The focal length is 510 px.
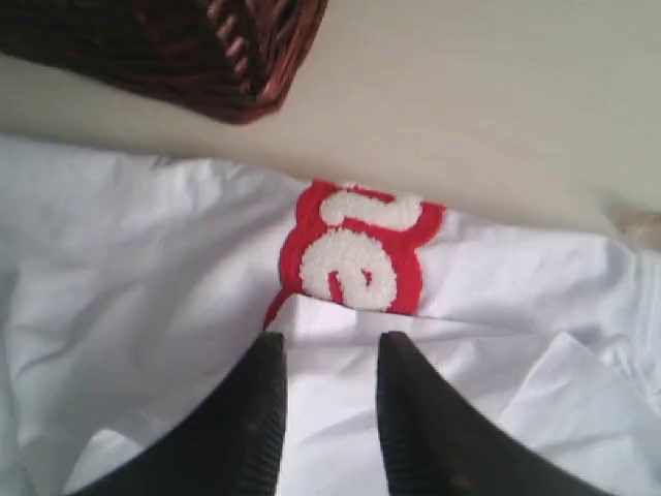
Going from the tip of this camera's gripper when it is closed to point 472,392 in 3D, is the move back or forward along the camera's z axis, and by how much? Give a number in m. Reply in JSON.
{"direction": "forward", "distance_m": 0.103}

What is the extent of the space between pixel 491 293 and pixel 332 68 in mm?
170

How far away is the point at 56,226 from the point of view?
0.959 feet

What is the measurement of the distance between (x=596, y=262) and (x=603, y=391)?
6.8 cm

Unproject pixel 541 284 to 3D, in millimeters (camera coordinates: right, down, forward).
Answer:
(107, 29, 258)

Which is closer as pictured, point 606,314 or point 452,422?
point 452,422

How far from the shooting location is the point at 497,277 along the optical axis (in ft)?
0.86

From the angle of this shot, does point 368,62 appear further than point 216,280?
Yes

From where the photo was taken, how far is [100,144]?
0.32 metres

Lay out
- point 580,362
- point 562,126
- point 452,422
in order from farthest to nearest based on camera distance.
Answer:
point 562,126 → point 580,362 → point 452,422

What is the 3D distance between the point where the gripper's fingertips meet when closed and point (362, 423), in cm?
11.9

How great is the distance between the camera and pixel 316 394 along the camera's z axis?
0.22 meters

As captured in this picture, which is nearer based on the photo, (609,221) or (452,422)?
(452,422)

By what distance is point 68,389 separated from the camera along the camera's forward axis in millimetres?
226

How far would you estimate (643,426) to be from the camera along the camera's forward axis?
8.44 inches

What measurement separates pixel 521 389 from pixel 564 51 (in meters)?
0.21

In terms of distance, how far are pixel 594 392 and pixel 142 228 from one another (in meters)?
0.24

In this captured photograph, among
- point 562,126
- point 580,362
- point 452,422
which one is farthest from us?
point 562,126

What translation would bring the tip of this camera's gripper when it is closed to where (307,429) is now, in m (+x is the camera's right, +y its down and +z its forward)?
(-0.011, 0.053, 0.101)

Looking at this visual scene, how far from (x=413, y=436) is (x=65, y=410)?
0.20 meters

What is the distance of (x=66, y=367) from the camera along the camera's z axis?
0.747 feet

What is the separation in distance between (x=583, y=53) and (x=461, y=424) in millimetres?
297

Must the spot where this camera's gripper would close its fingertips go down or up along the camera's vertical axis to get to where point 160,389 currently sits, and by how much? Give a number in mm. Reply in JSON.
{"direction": "down", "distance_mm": 39}

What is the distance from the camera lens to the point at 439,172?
0.29m

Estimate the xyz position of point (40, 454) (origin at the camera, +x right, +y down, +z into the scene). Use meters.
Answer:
(-0.126, 0.099, 0.224)

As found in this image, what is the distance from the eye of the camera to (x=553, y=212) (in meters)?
0.27

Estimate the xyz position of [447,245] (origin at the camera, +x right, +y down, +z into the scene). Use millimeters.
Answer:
(62, 10, 268)
